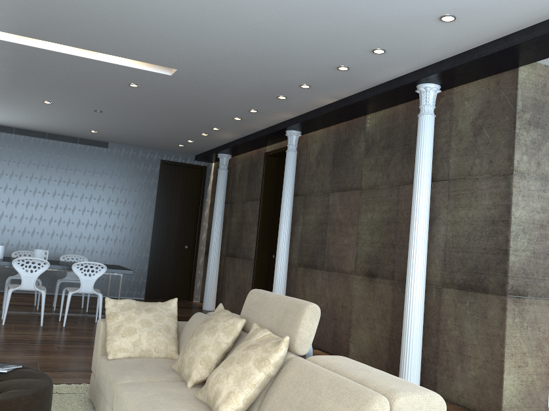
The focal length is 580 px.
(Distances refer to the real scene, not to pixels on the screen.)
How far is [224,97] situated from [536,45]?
3.80m

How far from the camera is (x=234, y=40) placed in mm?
5108

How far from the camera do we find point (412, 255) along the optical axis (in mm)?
5409

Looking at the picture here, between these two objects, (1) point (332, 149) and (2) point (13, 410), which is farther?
(1) point (332, 149)

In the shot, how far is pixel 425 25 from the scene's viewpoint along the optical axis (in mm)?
4411

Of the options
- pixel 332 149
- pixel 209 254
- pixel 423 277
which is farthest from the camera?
pixel 209 254

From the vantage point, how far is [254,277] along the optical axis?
31.3ft

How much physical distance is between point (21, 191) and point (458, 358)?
8.51 metres

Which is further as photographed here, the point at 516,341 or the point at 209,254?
the point at 209,254

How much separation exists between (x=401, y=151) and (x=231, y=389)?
13.5 ft

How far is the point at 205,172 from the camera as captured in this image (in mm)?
12145

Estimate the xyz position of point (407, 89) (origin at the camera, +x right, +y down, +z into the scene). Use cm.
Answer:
(132, -115, 574)

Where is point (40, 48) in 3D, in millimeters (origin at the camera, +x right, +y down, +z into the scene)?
(-2362, -1592, 5820)

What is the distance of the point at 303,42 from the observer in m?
4.99

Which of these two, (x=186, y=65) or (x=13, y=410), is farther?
(x=186, y=65)

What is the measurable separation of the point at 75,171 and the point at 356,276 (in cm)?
659

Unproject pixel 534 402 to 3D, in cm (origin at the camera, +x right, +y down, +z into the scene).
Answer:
(212, 161, 480)

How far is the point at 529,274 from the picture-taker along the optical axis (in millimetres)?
4835

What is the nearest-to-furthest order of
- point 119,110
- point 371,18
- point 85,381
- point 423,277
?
point 371,18 < point 85,381 < point 423,277 < point 119,110

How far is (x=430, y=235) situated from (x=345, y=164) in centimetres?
192

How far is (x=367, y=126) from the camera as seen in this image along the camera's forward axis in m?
6.92

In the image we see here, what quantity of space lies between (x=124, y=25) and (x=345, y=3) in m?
2.00

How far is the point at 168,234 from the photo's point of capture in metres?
11.9
